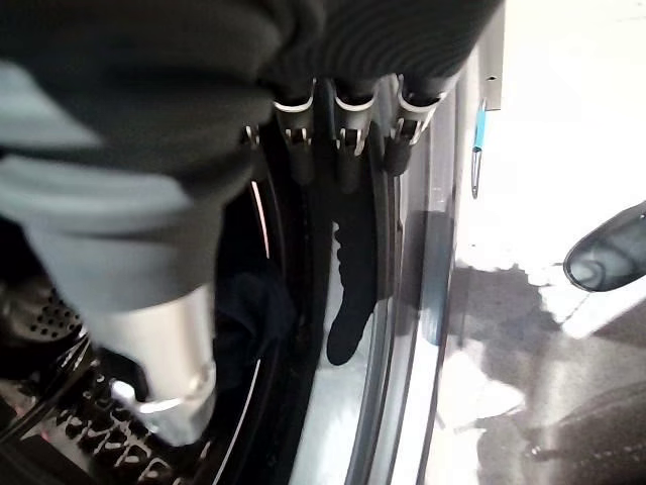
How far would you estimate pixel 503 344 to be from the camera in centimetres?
47.0

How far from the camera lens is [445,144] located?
188mm

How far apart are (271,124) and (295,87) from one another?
0.242ft

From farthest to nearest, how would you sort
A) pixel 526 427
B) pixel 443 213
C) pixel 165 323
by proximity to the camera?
pixel 526 427
pixel 443 213
pixel 165 323

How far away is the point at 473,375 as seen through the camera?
0.475 meters

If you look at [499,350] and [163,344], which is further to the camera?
[499,350]

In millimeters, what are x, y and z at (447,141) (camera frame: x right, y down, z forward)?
(83, -68, 189)

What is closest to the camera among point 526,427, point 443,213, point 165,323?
point 165,323

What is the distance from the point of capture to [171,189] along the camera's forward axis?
56mm

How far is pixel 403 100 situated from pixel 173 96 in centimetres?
9.2

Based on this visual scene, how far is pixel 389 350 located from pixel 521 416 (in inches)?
16.20

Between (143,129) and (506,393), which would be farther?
(506,393)

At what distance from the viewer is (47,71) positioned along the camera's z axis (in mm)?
41

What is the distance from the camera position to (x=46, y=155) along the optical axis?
0.159 ft

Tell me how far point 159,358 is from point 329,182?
4.86 inches

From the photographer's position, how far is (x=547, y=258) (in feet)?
1.514

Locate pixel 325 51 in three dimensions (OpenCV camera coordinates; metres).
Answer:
(0.004, -0.042, 0.065)

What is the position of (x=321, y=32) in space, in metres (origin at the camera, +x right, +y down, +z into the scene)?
(0.003, -0.042, 0.060)

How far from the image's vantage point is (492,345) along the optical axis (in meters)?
0.473

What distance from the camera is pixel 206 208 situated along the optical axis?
62mm

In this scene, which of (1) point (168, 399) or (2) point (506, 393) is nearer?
(1) point (168, 399)
